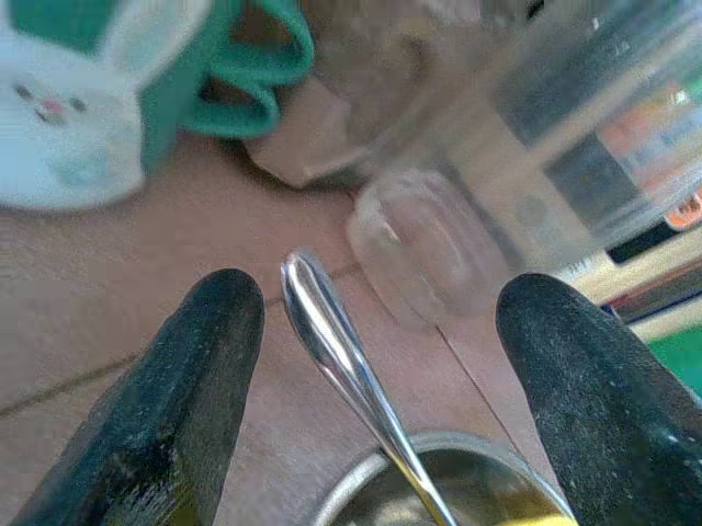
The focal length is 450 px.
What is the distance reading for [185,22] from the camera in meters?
0.093

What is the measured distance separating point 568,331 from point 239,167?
0.540 feet

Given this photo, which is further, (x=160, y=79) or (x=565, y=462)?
(x=160, y=79)

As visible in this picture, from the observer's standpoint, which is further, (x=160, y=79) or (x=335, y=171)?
(x=335, y=171)

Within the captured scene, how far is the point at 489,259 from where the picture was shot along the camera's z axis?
0.649 feet

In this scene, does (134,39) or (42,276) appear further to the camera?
(42,276)

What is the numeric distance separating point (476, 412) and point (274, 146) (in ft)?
0.519

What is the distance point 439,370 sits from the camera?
217mm

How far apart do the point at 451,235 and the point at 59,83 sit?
0.149 meters

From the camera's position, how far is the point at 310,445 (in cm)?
15.3

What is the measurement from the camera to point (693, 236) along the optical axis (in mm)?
223

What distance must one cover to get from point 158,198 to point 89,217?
27mm

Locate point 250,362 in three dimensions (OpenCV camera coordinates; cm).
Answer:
(-2.1, 2.0, 8.9)

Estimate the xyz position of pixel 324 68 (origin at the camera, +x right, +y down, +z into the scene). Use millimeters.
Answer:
(-10, -71, 156)

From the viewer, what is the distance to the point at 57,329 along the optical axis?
0.417 ft

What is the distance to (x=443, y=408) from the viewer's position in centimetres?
20.4

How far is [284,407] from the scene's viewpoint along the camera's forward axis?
155mm

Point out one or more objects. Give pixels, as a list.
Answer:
- spoon handle (335,357)
